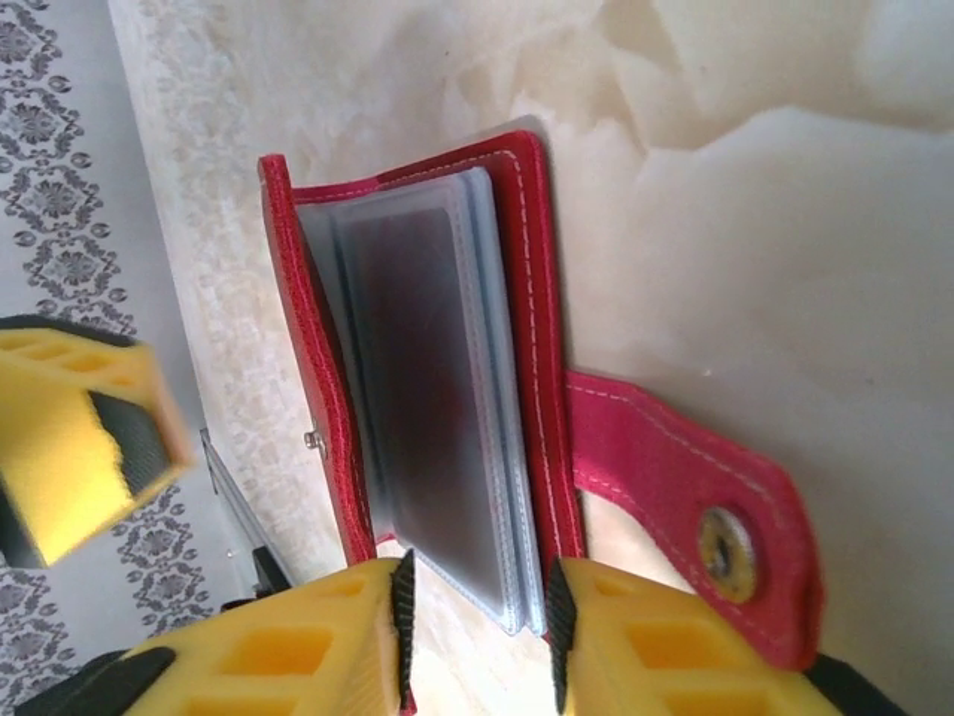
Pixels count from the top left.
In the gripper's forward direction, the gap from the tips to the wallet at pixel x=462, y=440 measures 2.7cm.
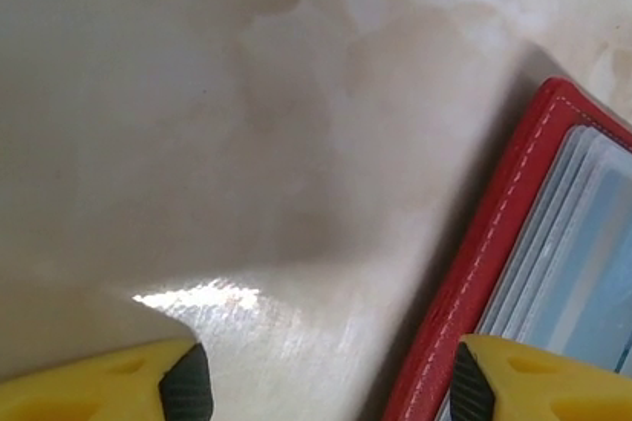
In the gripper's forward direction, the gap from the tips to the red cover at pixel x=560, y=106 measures 3.6cm.
